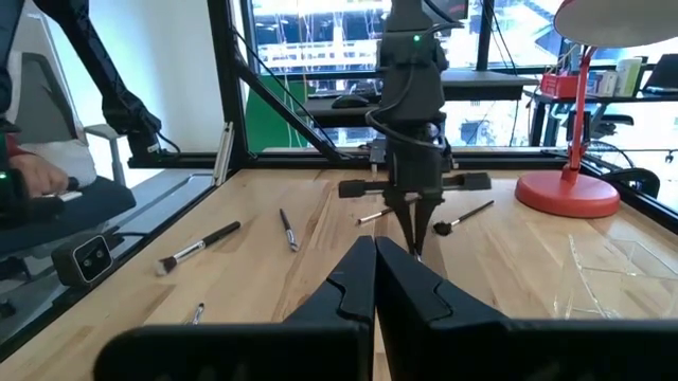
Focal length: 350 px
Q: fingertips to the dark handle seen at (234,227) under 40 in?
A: yes
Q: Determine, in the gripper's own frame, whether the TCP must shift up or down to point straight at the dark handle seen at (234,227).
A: down
